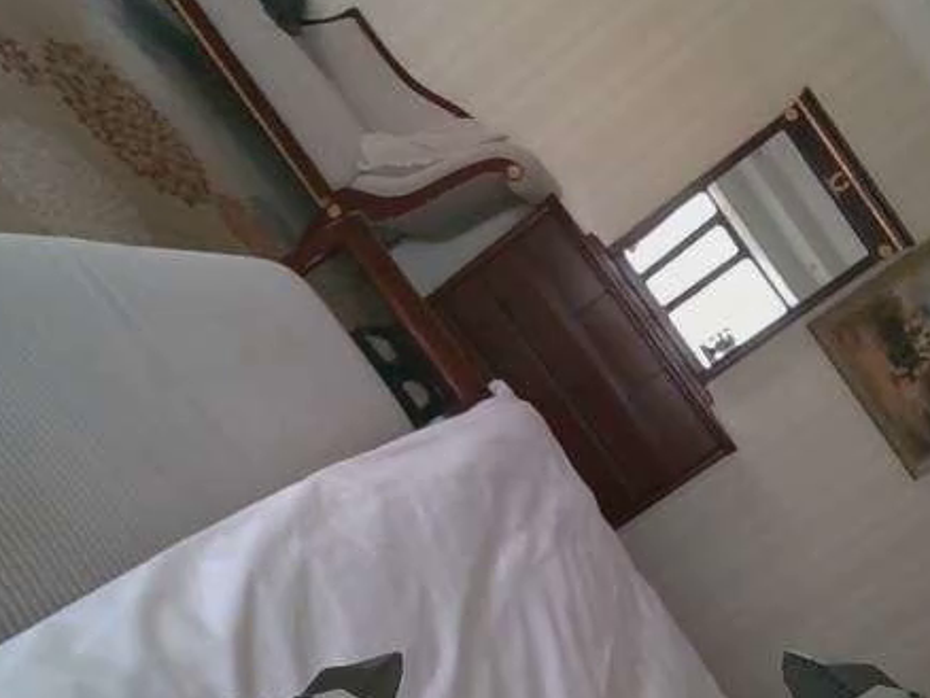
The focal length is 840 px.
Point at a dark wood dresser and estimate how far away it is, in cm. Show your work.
Pixel: (542, 312)
Edges: (492, 247), (683, 480)
Span in pixels = sqrt((683 - 492)^2 + (480 - 247)^2) = 301 px
Real span ≈ 113.5 cm
Depth = focal length * real span / span in pixels = 840 * 113.5 / 301 = 316.7 cm
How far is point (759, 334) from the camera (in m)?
3.45
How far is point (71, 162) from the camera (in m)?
2.03
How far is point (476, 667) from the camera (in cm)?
84.0
